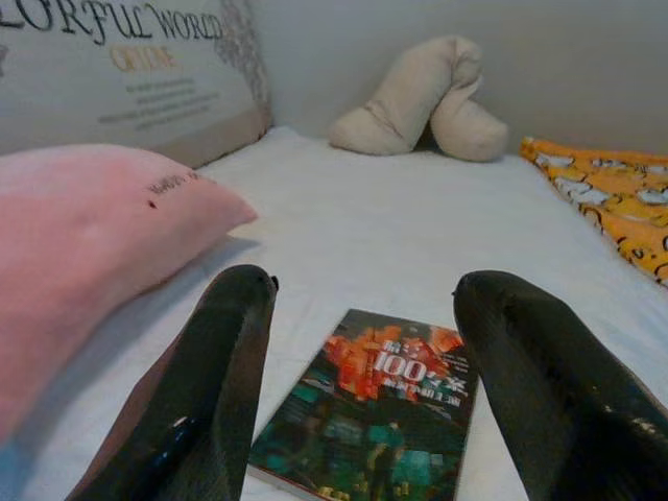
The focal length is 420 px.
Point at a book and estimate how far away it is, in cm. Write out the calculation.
Position in the image: (376, 413)
Endpoints: (290, 393), (466, 431)
Apparent span = sqrt((466 - 290)**2 + (431 - 393)**2) = 180 px
Physical span ~ 14.0 cm
Distance from the camera = focal length * physical span / apparent span = 420 * 14.0 / 180 = 32.7 cm
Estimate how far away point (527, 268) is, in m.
0.58
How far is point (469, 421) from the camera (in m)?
0.33
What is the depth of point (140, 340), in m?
0.40
